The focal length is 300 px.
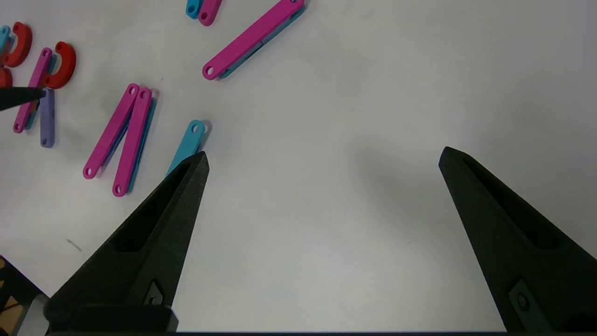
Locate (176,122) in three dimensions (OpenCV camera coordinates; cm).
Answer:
(-14.1, -5.6, 34.2)

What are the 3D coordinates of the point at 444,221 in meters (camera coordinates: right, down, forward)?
(0.112, 0.039, 0.236)

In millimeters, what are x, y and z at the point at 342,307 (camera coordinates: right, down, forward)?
(35, 113, 252)

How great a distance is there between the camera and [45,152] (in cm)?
41.7

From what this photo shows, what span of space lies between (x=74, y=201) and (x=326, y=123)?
33.8 cm

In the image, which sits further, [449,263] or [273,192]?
[273,192]

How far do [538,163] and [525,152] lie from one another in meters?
0.01

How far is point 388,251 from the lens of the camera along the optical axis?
24.6 cm

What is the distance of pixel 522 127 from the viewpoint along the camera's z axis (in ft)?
0.74

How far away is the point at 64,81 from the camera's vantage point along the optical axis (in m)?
0.42

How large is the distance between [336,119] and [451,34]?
119 millimetres

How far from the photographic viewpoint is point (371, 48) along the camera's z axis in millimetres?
276

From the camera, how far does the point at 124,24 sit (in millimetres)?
397

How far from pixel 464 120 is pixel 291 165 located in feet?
0.49

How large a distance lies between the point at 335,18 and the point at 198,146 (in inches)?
7.50

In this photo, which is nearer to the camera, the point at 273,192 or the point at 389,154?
the point at 389,154

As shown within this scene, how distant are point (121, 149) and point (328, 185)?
26.5cm

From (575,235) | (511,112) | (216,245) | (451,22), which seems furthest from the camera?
(216,245)

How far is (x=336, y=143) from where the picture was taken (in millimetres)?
275

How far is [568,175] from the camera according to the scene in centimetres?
21.3

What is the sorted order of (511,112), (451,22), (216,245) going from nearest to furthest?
1. (511,112)
2. (451,22)
3. (216,245)

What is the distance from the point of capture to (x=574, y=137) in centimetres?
21.5

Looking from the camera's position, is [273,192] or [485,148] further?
[273,192]
